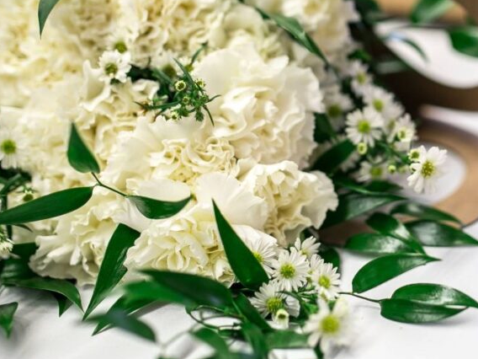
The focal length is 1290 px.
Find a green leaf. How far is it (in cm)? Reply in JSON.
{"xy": [42, 207], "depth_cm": 65.6}
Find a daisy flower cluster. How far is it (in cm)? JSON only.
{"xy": [385, 136], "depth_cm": 75.4}
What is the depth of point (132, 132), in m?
0.68
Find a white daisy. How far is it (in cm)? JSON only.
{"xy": [329, 325], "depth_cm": 62.0}
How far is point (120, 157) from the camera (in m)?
0.67
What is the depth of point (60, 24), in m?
0.72
